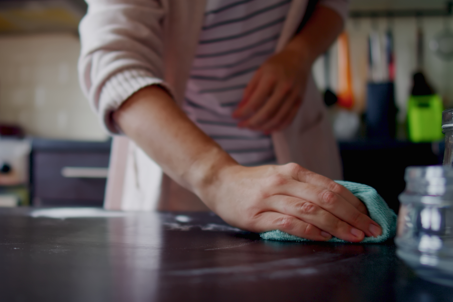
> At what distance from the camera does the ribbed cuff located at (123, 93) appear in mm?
Approx. 657 millimeters.
